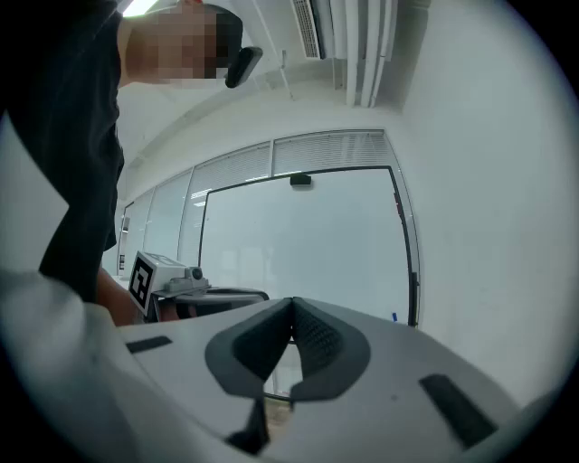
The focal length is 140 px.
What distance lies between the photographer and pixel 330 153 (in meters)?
1.073

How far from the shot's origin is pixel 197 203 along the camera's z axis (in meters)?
1.349

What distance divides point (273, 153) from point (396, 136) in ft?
3.876

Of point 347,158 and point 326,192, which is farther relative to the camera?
point 347,158

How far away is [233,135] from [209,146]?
392 mm

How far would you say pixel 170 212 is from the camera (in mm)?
1478

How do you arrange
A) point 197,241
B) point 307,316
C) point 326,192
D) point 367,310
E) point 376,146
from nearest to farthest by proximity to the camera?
point 307,316, point 367,310, point 326,192, point 376,146, point 197,241

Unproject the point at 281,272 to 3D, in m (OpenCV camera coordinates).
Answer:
(-0.043, 0.208, 0.668)

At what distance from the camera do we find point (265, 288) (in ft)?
2.204

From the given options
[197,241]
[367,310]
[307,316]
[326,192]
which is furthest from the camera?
[197,241]

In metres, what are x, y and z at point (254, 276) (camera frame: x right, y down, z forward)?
(-0.191, 0.241, 0.699)

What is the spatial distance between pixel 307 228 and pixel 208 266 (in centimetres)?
66.3

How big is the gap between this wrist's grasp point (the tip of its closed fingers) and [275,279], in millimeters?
598

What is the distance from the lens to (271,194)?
76.5cm

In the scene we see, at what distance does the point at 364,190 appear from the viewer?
0.642 meters

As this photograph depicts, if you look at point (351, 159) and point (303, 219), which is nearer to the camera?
point (303, 219)

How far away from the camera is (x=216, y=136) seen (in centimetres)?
147.1

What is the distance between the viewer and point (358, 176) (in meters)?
0.662

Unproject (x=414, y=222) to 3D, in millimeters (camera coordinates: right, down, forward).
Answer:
(897, -67, 784)

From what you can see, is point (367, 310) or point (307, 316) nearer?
point (307, 316)

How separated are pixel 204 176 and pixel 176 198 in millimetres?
549

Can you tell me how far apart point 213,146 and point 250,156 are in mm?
655

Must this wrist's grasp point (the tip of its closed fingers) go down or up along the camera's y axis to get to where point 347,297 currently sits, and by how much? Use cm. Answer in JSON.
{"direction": "down", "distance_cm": 25.6}

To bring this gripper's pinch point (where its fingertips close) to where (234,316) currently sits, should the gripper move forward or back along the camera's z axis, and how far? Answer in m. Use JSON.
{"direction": "back", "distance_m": 0.039}

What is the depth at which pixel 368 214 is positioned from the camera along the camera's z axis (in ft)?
2.022

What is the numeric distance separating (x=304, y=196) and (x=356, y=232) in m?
0.325

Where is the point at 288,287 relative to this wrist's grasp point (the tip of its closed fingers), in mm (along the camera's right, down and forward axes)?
(-4, 223, 539)
